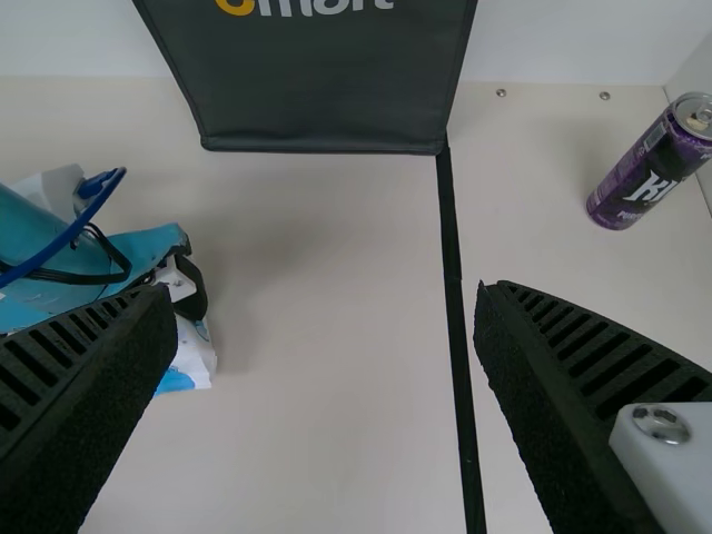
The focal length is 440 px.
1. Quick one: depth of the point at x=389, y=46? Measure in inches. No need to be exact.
16 in
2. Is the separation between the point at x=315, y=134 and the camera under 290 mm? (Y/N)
N
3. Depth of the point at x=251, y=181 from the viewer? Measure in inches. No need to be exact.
20 in
